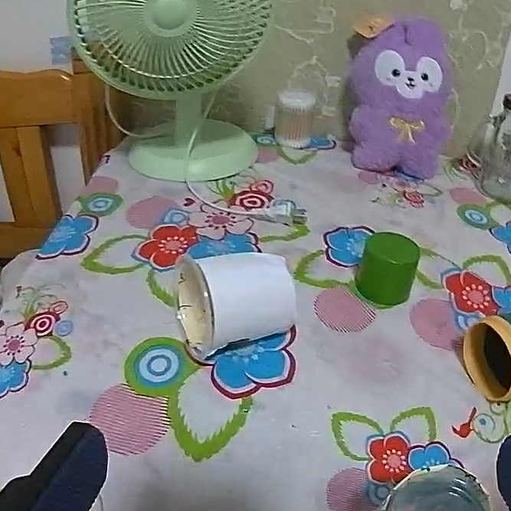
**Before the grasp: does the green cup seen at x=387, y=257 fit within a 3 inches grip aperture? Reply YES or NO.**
YES

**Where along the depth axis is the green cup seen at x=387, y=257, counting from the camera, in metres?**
about 0.390 metres

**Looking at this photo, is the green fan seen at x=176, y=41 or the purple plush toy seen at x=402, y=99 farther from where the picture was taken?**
the purple plush toy

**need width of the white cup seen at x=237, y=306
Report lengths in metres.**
about 0.065 metres

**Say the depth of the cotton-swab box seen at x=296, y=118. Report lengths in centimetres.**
about 62.7 centimetres

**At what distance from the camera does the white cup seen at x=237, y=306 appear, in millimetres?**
about 318 millimetres

